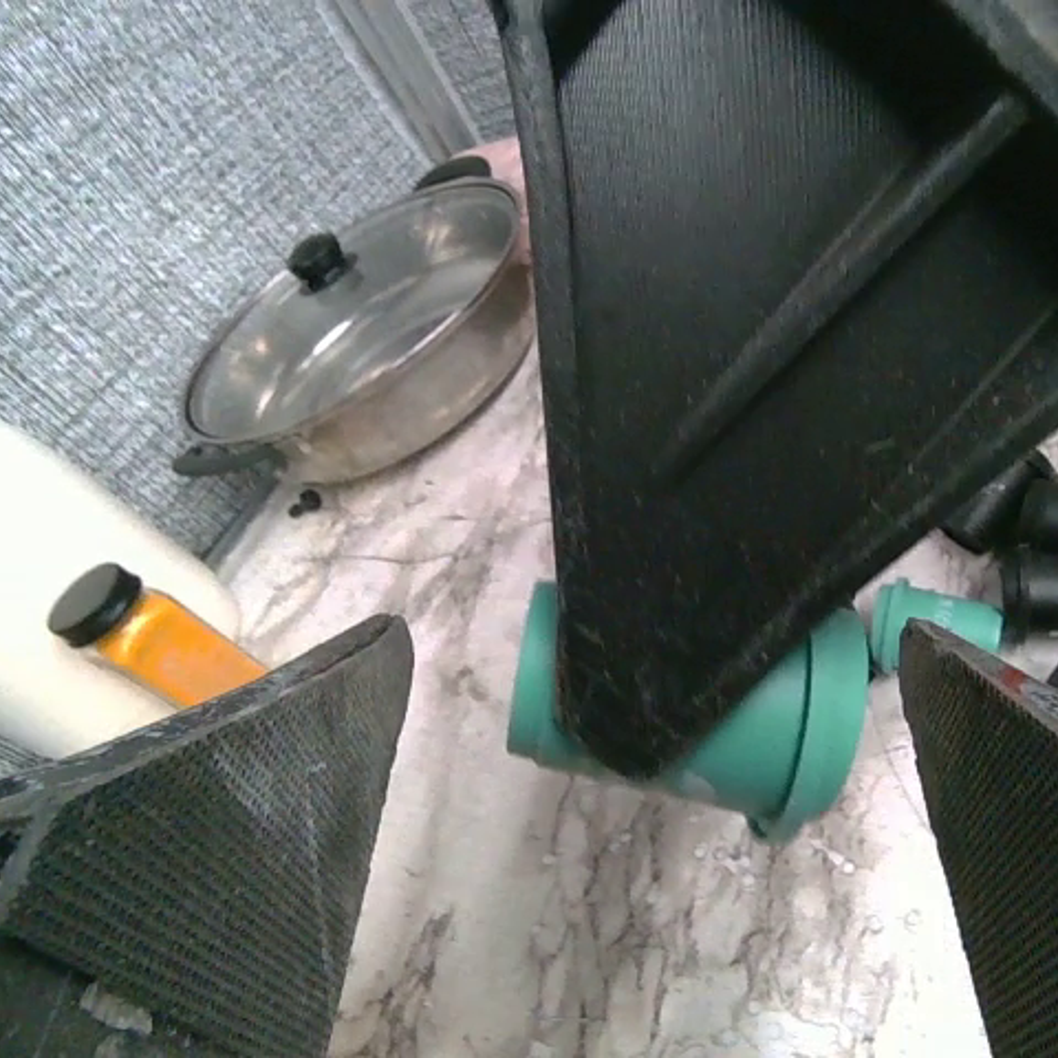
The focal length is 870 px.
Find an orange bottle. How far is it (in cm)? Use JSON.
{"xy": [144, 633], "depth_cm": 41.9}
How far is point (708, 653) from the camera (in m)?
0.097
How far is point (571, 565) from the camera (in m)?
0.095
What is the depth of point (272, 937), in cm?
9.9
